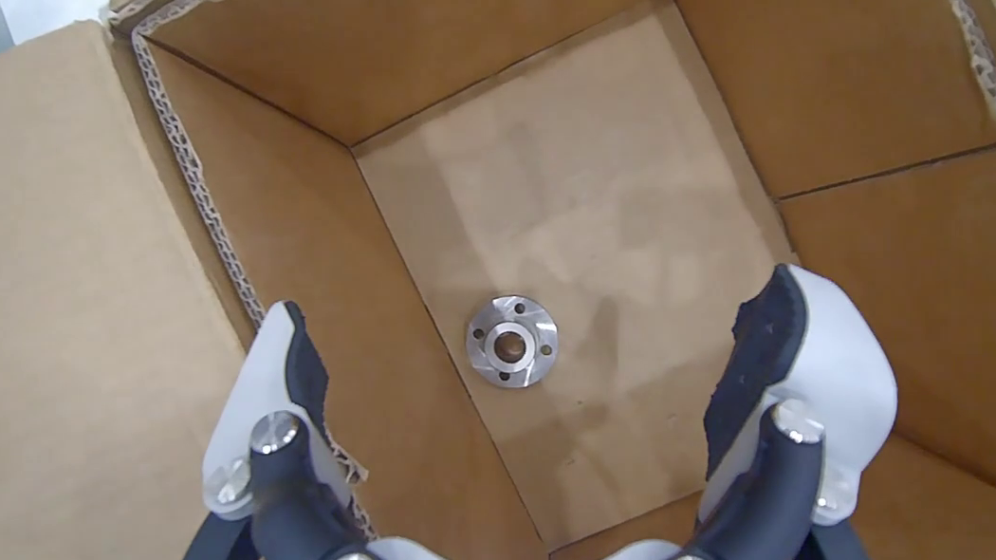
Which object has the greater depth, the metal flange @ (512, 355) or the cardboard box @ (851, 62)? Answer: the metal flange
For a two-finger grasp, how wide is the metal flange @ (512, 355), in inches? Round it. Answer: 2 inches
